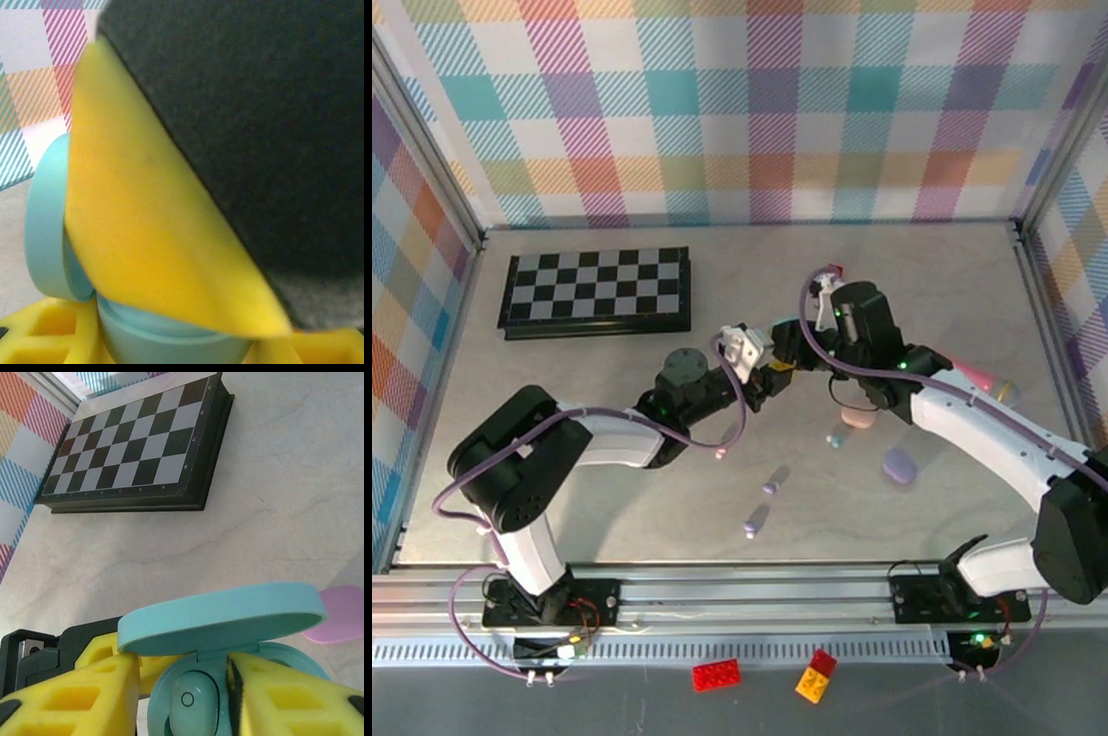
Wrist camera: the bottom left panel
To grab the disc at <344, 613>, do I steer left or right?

right

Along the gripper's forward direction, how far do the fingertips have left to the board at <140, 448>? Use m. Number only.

0.379

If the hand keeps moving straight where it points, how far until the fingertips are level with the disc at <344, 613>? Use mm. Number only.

115

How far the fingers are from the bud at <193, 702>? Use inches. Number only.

0.4

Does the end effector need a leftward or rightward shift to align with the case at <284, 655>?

right

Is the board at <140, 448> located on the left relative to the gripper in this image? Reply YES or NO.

YES

